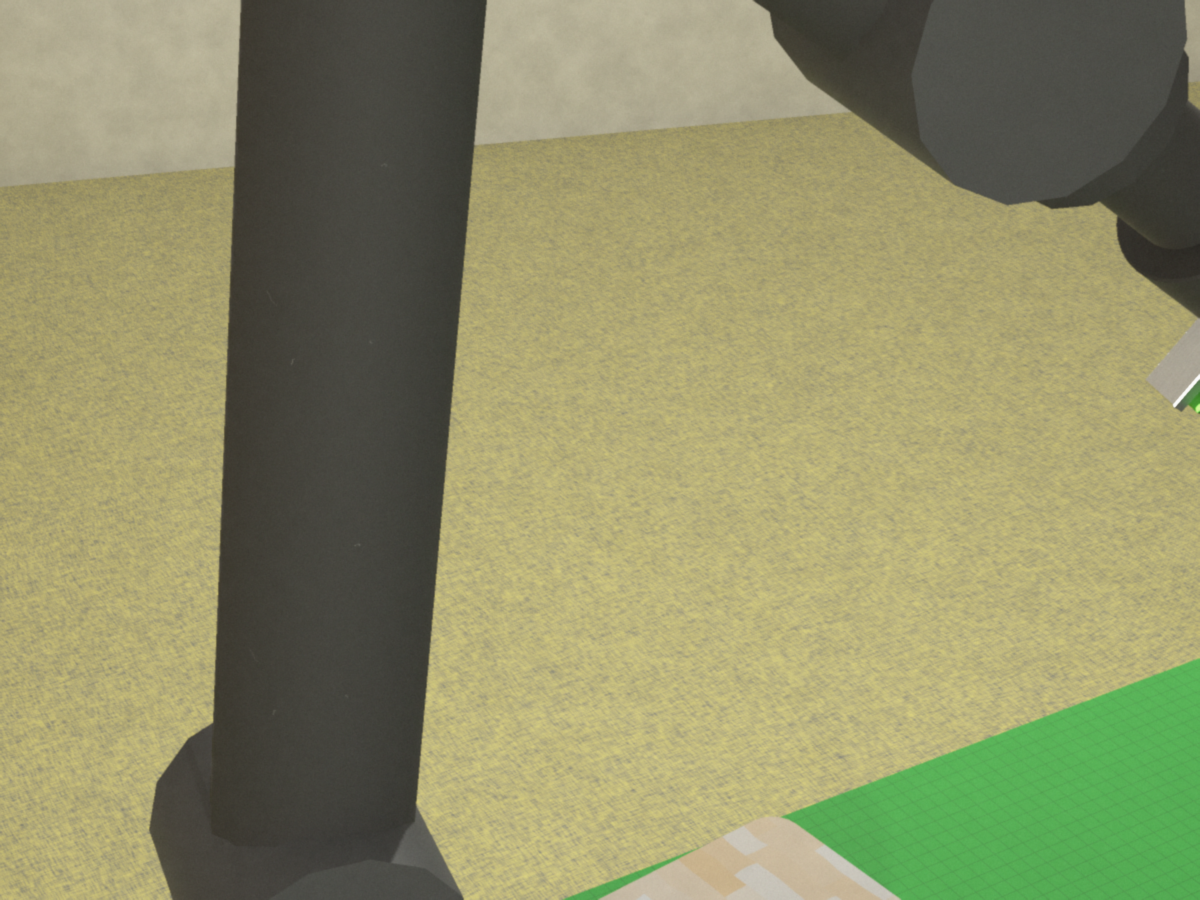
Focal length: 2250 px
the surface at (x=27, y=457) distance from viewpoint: 10 feet
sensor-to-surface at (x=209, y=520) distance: 9 feet
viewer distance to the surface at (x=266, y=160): 2 feet
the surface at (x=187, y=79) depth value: 12 feet
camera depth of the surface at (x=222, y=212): 12 feet
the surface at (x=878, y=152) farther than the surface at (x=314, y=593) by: 11 feet
